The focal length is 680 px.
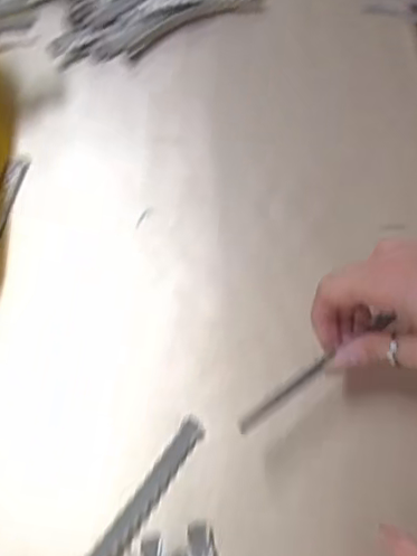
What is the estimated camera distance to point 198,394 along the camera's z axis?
0.428 metres

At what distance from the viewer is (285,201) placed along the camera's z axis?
49.5cm

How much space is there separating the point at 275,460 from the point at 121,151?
0.848ft

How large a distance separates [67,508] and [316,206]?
10.41 inches

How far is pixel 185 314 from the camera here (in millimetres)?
450

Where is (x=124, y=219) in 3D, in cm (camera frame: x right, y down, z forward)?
(-6.1, -4.2, 49.5)

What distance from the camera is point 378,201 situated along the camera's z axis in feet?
1.594

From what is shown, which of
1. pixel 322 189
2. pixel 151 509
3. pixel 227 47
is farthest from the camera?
pixel 227 47

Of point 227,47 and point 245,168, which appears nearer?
point 245,168

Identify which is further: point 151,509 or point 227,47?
point 227,47

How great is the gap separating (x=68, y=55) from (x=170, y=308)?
260mm

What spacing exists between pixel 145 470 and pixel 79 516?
4.6 centimetres

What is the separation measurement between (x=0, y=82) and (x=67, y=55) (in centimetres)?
6.5

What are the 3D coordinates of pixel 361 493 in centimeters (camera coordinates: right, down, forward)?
(9.1, 12.8, 40.2)

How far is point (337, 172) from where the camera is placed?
505 mm

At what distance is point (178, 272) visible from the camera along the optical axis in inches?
18.29

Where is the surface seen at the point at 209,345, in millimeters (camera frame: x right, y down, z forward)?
(1, 43, 440)

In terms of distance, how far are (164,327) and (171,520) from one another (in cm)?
12.1

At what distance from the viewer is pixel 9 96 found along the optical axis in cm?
55.1

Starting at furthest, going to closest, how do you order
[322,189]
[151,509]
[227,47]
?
[227,47], [322,189], [151,509]

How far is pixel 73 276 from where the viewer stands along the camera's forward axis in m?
0.477

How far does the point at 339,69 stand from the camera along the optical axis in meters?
0.557
